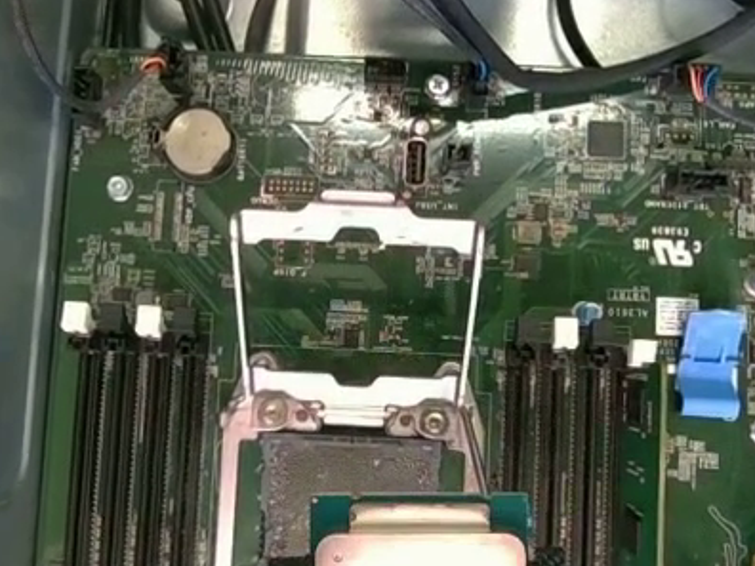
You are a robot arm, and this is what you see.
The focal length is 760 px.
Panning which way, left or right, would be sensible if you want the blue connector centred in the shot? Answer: Right.
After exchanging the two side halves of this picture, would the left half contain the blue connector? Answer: Yes.
